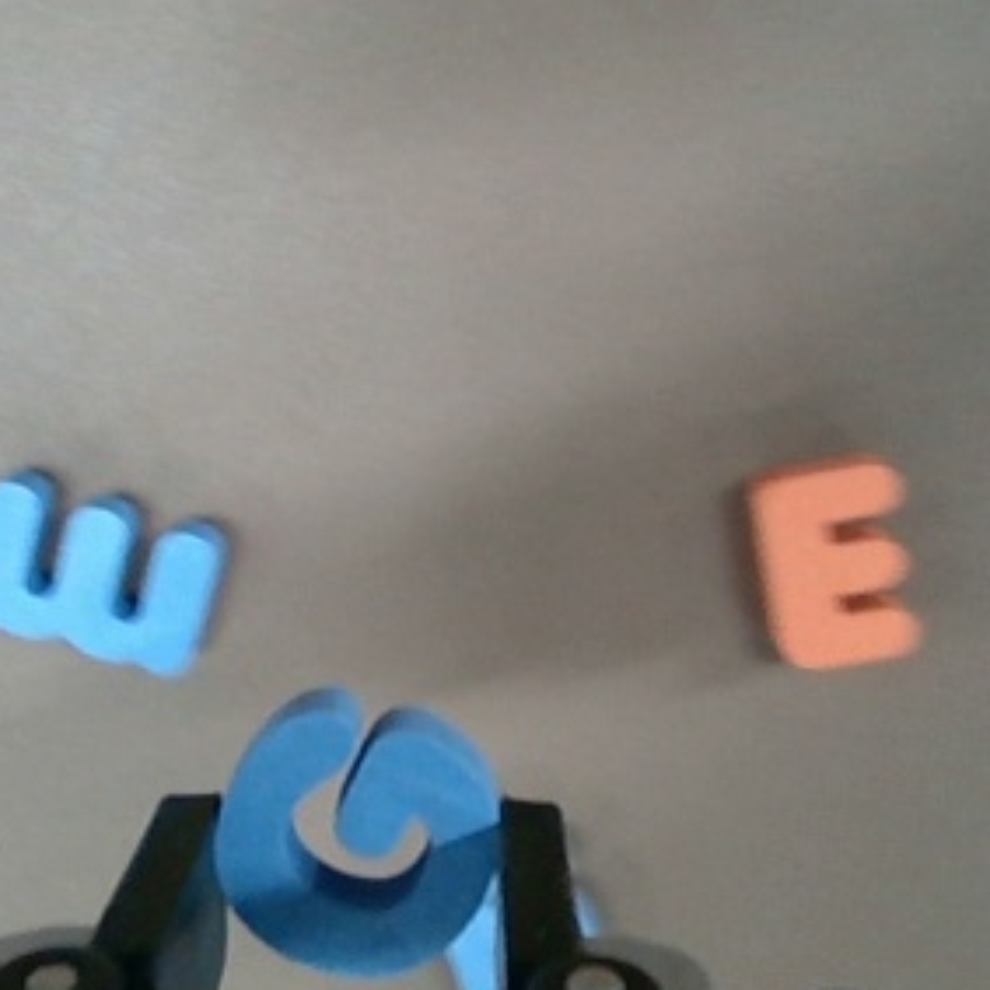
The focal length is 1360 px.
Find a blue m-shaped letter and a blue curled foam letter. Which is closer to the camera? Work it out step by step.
Blue m-shaped letter: at (36, 596), depth ~ 21.1 cm
Blue curled foam letter: at (418, 771), depth ~ 14.7 cm
Compare the depths: 14.7 < 21.1
Answer: blue curled foam letter
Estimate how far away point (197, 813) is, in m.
0.155
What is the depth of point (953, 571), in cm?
21.4
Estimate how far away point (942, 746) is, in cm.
22.1
